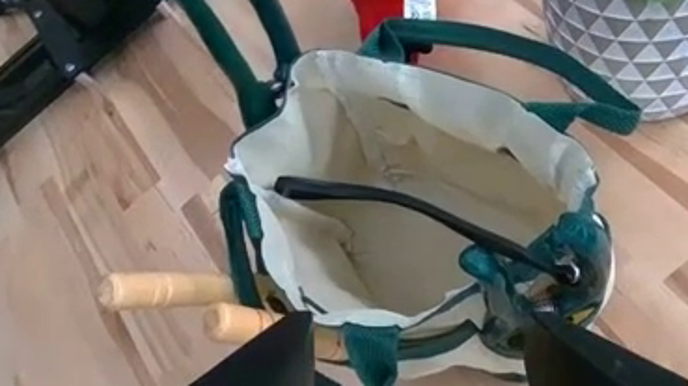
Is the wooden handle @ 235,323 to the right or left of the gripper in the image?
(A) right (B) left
B
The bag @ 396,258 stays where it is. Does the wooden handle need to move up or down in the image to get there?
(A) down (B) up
B
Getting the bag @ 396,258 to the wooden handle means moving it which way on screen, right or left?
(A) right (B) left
B
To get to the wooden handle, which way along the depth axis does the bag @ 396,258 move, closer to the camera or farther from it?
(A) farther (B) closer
B
